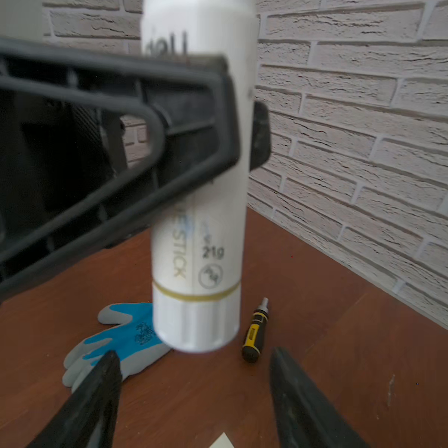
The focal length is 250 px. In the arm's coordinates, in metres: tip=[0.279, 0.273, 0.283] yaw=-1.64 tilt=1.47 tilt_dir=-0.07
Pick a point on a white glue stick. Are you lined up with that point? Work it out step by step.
White glue stick: pixel (198, 234)
Where the gripper would land if lowered straight down: (191, 362)
Error right in the picture: about 0.001 m
Error up in the picture: about -0.008 m, after correcting for the viewing angle (in raw pixels, the point is above the landing spot)
Picture right, in the arm's axes = (cos(yaw), sin(yaw)) = (cos(-1.64), sin(-1.64)) = (-0.069, -0.998)
Picture up, in the arm's axes = (-sin(yaw), cos(yaw)) = (0.998, -0.069)
Move = error right * picture right + error up * picture up = 0.001 * (-0.069, -0.998) + (-0.008) * (0.998, -0.069) = (-0.008, 0.000) m
Target = tip + move = (0.279, 0.273) + (-0.008, 0.000) = (0.271, 0.273) m
Length of the move = sqrt((-0.008)^2 + 0.000^2) = 0.008 m
Lined up (within 0.02 m)? 0.008 < 0.02, so yes
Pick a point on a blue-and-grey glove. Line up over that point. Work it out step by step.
Blue-and-grey glove: pixel (133, 339)
Where the gripper would land if lowered straight down: (191, 362)
Error right in the picture: about -0.088 m
Error up in the picture: about 0.181 m
Picture right, in the arm's axes = (cos(yaw), sin(yaw)) = (cos(-1.64), sin(-1.64)) = (-0.069, -0.998)
Picture up, in the arm's axes = (-sin(yaw), cos(yaw)) = (0.998, -0.069)
Move = error right * picture right + error up * picture up = -0.088 * (-0.069, -0.998) + 0.181 * (0.998, -0.069) = (0.187, 0.075) m
Target = tip + move = (0.279, 0.273) + (0.187, 0.075) = (0.466, 0.348) m
Length of the move = sqrt(0.187^2 + 0.075^2) = 0.201 m
Already lined up (within 0.02 m)? 0.201 >= 0.02, so no
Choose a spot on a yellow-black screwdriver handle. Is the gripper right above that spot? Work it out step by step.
Yellow-black screwdriver handle: pixel (252, 346)
Where the gripper would land if lowered straight down: (191, 362)
Error right in the picture: about 0.091 m
Error up in the picture: about 0.164 m
Picture right, in the arm's axes = (cos(yaw), sin(yaw)) = (cos(-1.64), sin(-1.64)) = (-0.069, -0.998)
Picture up, in the arm's axes = (-sin(yaw), cos(yaw)) = (0.998, -0.069)
Move = error right * picture right + error up * picture up = 0.091 * (-0.069, -0.998) + 0.164 * (0.998, -0.069) = (0.157, -0.102) m
Target = tip + move = (0.279, 0.273) + (0.157, -0.102) = (0.436, 0.171) m
Length of the move = sqrt(0.157^2 + (-0.102)^2) = 0.187 m
Lined up (within 0.02 m)? 0.187 >= 0.02, so no
